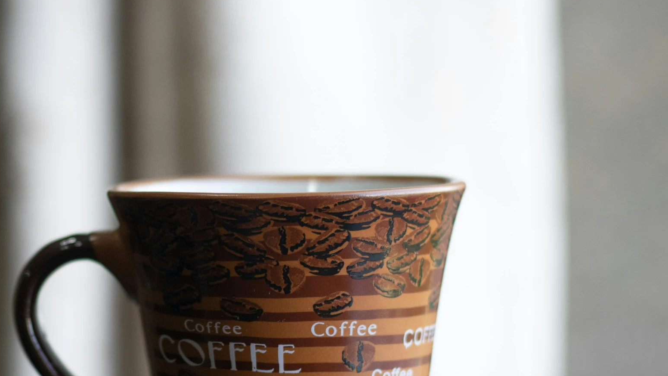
Euclidean distance the mug rim at x=282, y=194 to the mug handle at x=51, y=363 - 9.7 cm
the mug rim at x=282, y=194 range from camera - 35.4 cm
lens-to-coffee mug at x=273, y=343 distance - 36.4 cm
the mug handle at x=51, y=363 camera range - 41.6 cm
camera range to pixel x=232, y=296 - 36.6 cm
distance from camera to pixel x=313, y=208 - 35.6 cm
pixel x=409, y=316 distance from lens - 37.2 cm
